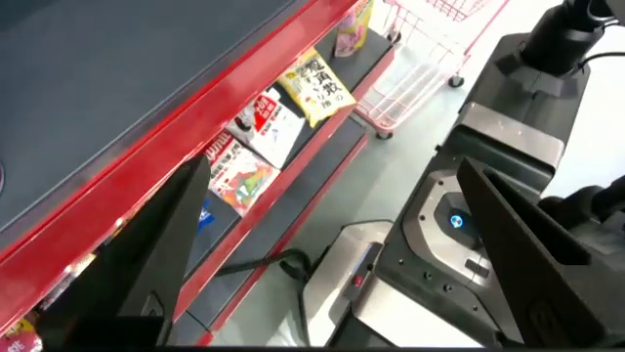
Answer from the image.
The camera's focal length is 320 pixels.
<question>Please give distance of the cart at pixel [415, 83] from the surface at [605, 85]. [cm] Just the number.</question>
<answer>102.1</answer>
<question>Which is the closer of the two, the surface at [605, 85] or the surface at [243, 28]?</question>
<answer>surface at [243, 28]</answer>
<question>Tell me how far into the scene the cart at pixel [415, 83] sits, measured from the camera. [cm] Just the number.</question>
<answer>158.4</answer>
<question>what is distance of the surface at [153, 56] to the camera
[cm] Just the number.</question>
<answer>24.7</answer>
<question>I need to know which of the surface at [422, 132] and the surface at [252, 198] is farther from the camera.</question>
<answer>surface at [422, 132]</answer>
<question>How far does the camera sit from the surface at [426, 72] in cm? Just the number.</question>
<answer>161.9</answer>
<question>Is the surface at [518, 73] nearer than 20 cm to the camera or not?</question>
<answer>no</answer>
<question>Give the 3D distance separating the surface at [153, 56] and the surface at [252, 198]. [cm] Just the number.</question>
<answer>40.3</answer>
